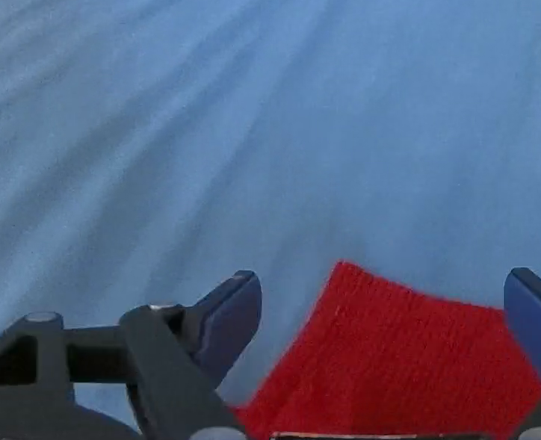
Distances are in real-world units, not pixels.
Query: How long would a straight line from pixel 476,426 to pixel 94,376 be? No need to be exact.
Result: 15 cm
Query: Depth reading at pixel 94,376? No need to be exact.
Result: 10 cm
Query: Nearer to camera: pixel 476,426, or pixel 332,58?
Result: pixel 476,426
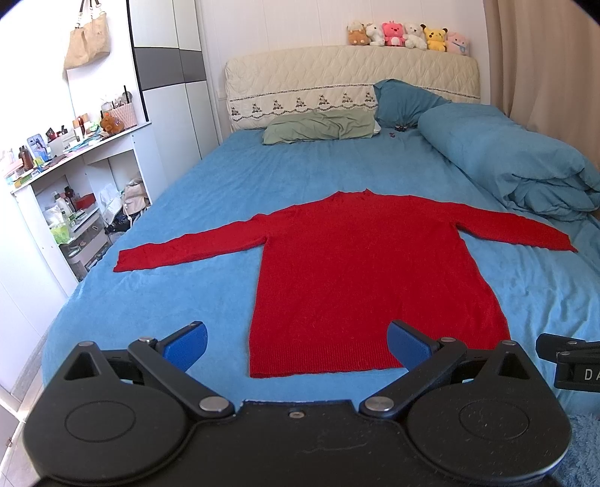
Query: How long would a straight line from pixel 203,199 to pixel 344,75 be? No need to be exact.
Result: 129 cm
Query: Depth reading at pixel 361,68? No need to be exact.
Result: 144 cm
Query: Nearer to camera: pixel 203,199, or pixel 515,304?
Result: pixel 515,304
